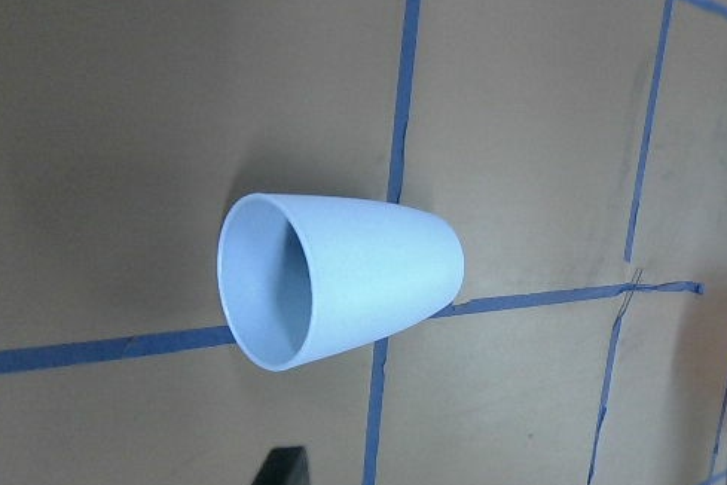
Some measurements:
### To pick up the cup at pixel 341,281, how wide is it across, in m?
Approx. 0.070 m

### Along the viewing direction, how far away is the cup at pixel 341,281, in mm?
Approx. 292 mm

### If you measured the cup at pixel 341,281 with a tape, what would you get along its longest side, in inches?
Approx. 4.8 in

